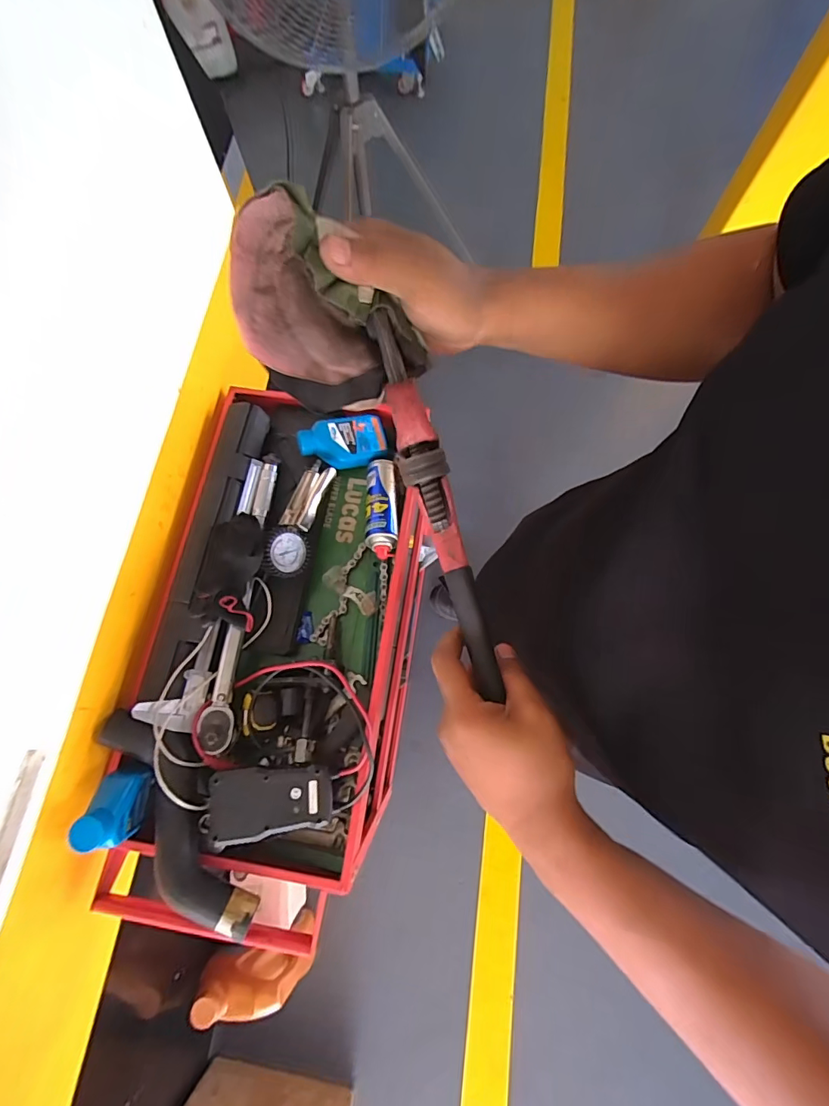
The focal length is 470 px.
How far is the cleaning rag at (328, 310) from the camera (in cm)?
28.6
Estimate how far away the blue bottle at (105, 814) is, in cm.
58.3
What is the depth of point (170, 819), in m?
0.559
